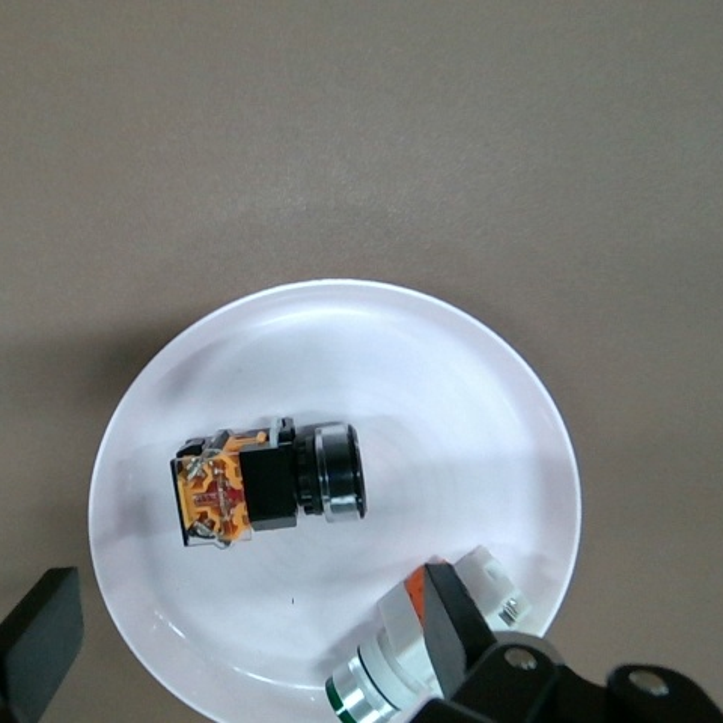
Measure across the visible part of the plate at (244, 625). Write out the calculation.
True span ≈ 18.5 cm
Opposite edges: (100, 587), (551, 399)
Apparent span = √((551 − 100)² + (587 − 399)²) = 489 px
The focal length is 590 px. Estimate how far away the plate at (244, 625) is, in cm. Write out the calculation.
Depth = focal length × true span / apparent span = 590 × 18.5 / 489 = 22.3 cm
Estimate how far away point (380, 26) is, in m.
0.21
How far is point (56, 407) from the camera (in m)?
0.23
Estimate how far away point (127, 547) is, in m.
0.23
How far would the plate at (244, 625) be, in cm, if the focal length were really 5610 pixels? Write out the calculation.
Depth = focal length × true span / apparent span = 5610 × 18.5 / 489 = 212.2 cm
